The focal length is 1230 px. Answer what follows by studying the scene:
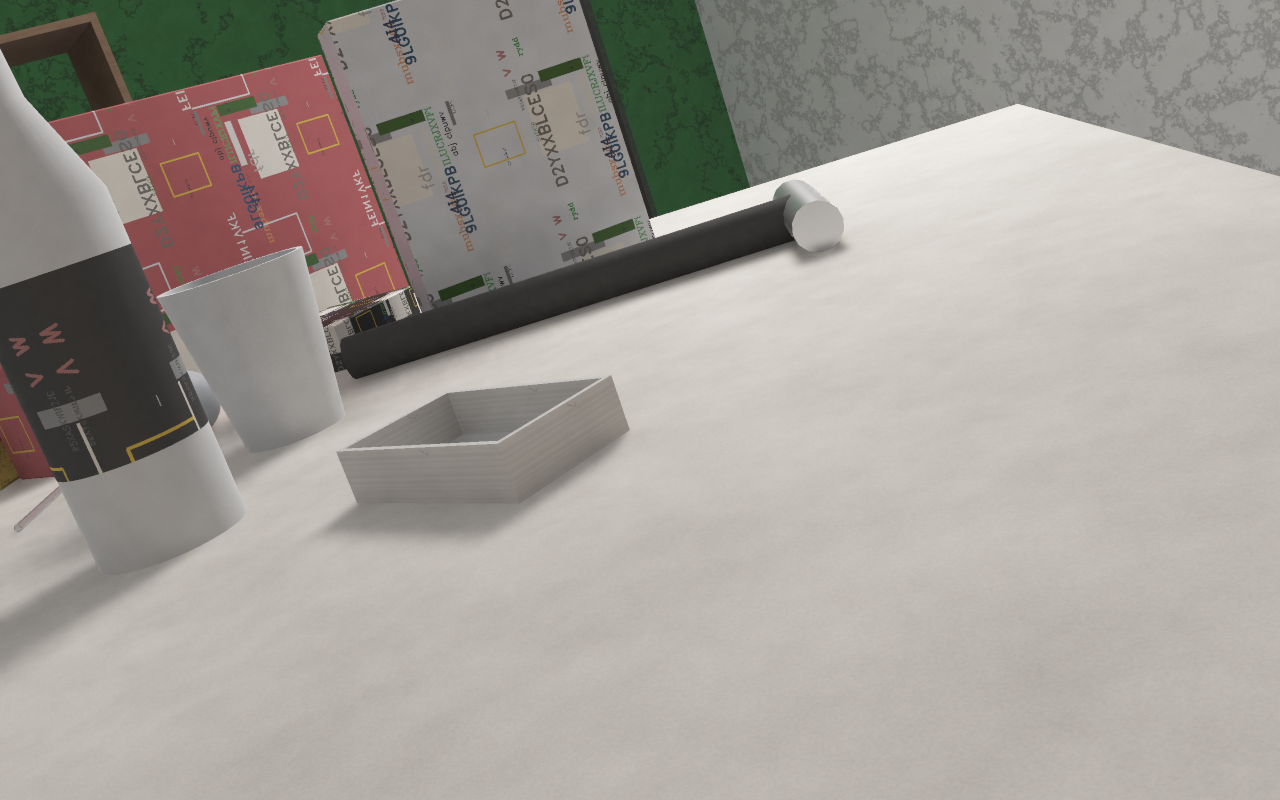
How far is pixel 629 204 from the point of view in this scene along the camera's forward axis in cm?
79.0

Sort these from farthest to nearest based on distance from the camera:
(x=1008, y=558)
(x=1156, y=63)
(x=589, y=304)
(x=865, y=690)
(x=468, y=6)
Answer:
1. (x=1156, y=63)
2. (x=468, y=6)
3. (x=589, y=304)
4. (x=1008, y=558)
5. (x=865, y=690)

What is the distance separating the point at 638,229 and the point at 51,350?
16.53 inches

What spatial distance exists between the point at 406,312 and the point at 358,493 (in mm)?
370

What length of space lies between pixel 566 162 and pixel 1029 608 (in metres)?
0.58

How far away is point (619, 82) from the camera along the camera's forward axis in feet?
13.94

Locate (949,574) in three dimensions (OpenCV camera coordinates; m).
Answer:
(0.065, 0.037, 0.258)

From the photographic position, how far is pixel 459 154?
0.75 m

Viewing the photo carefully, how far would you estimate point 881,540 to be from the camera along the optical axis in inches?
11.20

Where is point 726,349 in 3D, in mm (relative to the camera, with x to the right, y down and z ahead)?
(35, -21, 502)

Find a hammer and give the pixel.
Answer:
(600, 279)

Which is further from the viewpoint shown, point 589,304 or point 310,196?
point 310,196

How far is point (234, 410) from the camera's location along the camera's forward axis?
597mm

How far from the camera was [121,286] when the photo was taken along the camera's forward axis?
17.98 inches

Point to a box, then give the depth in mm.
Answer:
(486, 139), 753 mm

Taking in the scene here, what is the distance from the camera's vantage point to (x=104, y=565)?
1.552 feet

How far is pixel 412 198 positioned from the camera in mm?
743

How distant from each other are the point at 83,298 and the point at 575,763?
303 millimetres

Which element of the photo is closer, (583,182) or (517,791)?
(517,791)
